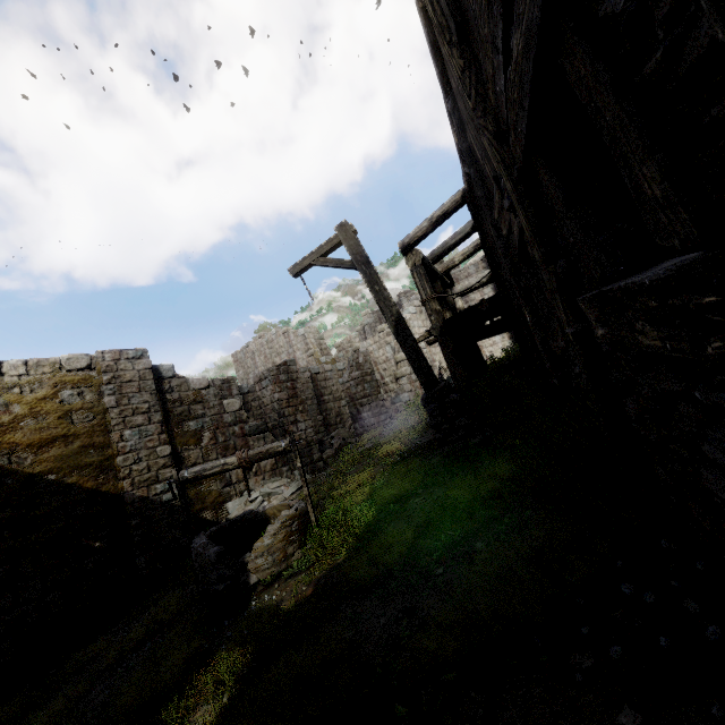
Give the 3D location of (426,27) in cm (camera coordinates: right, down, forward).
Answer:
(78, -409, 443)

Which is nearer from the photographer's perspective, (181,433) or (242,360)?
(181,433)

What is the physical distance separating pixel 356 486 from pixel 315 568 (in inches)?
127

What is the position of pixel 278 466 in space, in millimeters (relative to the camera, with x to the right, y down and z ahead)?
(-3094, 3800, 13289)

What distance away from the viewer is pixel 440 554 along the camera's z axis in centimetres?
342

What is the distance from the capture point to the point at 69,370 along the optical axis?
32.3 feet

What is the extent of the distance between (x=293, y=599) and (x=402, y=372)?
55.5ft

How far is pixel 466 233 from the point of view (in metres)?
12.1

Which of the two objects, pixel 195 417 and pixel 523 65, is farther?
pixel 195 417

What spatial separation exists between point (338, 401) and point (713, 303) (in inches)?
885

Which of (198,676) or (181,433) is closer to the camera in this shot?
(198,676)

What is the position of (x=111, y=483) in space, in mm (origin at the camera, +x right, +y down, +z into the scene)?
(-6722, 3232, 9711)

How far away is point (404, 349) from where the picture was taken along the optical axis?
21.1 feet

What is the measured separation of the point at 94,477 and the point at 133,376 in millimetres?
2834

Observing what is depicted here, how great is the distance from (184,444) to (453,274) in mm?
20403

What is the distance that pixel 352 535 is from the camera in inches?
190

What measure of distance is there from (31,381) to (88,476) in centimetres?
282

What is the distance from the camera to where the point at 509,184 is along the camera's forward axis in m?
2.91

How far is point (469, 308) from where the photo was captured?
396 inches

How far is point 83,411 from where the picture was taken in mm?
9742

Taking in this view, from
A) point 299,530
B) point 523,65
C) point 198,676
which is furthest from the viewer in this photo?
point 299,530

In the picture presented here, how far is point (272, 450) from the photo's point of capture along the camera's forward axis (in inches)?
259

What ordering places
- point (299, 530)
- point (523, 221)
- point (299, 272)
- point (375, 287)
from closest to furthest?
1. point (523, 221)
2. point (299, 530)
3. point (375, 287)
4. point (299, 272)
